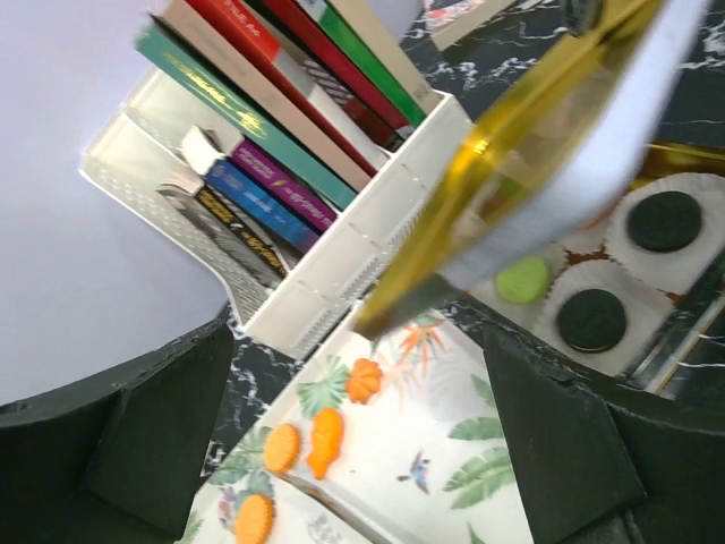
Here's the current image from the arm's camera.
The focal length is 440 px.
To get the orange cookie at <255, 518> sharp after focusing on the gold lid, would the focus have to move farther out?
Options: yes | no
yes
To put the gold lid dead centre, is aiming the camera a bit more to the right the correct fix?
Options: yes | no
yes
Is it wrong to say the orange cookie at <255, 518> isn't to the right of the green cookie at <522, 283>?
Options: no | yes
no
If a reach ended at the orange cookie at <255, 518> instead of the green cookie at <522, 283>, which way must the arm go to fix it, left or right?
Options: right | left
right
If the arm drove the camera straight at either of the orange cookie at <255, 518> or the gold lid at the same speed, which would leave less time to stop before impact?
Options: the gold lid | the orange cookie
the gold lid
